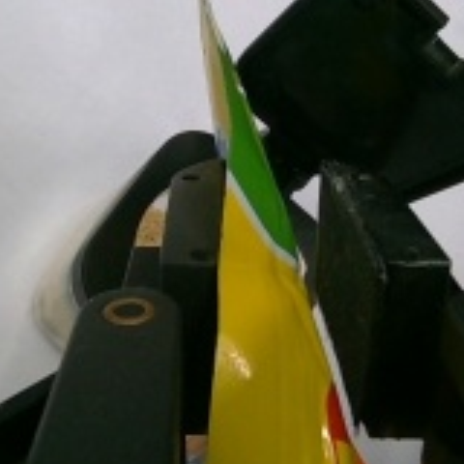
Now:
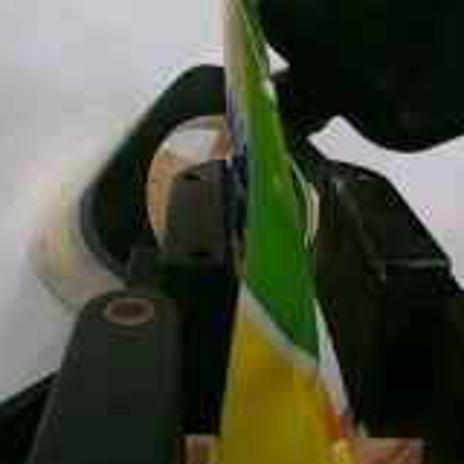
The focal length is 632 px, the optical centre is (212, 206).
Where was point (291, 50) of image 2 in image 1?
[270, 116]
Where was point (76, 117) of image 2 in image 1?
[75, 175]
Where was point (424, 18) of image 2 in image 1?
[390, 88]
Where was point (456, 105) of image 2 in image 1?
[427, 166]
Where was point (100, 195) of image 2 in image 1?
[92, 255]
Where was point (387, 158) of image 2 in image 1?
hidden
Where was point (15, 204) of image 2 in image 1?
[16, 261]
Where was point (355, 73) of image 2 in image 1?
[331, 136]
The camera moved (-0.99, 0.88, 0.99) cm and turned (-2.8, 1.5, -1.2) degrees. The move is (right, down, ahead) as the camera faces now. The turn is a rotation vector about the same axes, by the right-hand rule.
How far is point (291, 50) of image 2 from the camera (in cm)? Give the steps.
Match in image 1: (270, 116)
Lens distortion: small
Corrected for the turn = (270, 116) rotated by (2.8, -1.5, 1.2) degrees = (256, 86)
Disparity in y = 86 − 50 = 36 px
Pixels from centre = 86 − 206 = -120 px
Depth = (focal length × move down − pixels from centre × move ahead) ÷ disparity = (632 × 0.88 − (-120) × 0.99) ÷ 36 = (556.16 − (-118.8)) ÷ 36 = 674.96 ÷ 36 = 18.7 cm
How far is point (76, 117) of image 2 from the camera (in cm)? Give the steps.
Match in image 1: (75, 175)
Lens distortion: small
Corrected for the turn = (75, 175) rotated by (2.8, -1.5, 1.2) degrees = (58, 141)
Disparity in y = 141 − 117 = 24 px
Pixels from centre = 141 − 206 = -65 px
Depth = (focal length × move down − pixels from centre × move ahead) ÷ disparity = (632 × 0.88 − (-65) × 0.99) ÷ 24 = (556.16 − (-64.35)) ÷ 24 = 620.51 ÷ 24 = 25.9 cm
